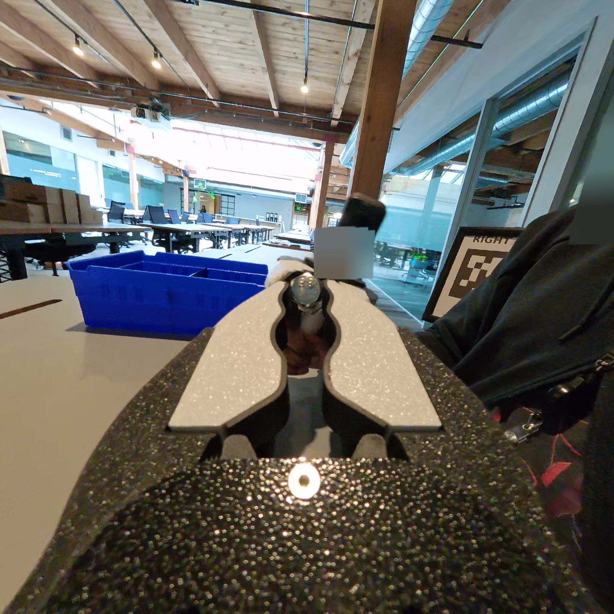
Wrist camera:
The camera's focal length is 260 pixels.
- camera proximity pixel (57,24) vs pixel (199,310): pixel (199,310)
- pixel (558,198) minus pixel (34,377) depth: 1.40 m
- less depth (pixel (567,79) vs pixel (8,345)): pixel (8,345)
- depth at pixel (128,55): 4.14 m
